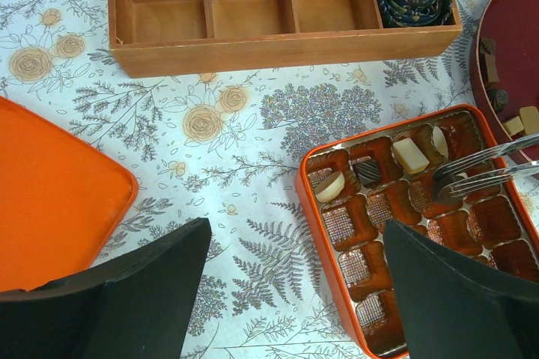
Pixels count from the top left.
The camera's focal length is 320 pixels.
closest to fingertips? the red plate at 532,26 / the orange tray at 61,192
orange tray
